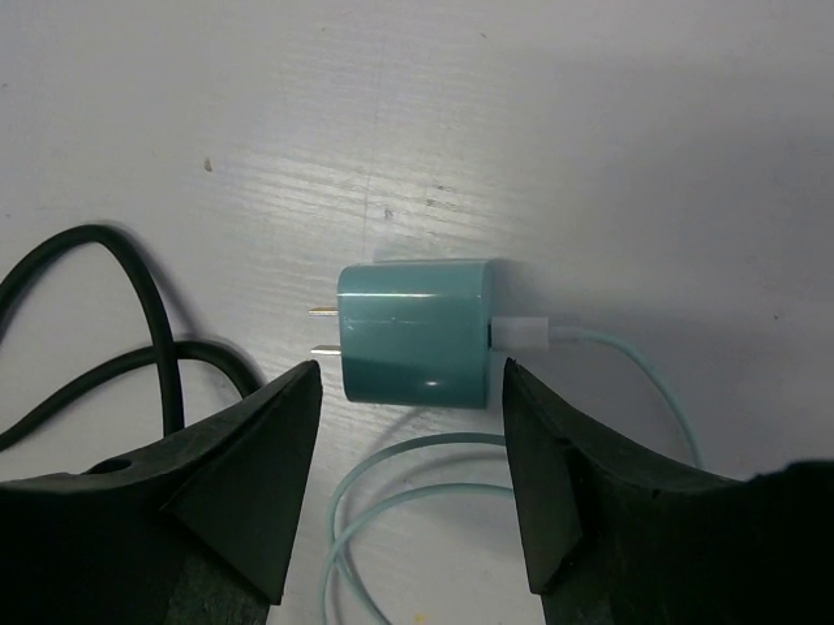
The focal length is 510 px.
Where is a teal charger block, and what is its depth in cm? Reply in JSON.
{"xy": [412, 318], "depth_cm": 14.0}
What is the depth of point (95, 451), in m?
0.211
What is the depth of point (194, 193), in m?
0.177
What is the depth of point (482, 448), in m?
0.169
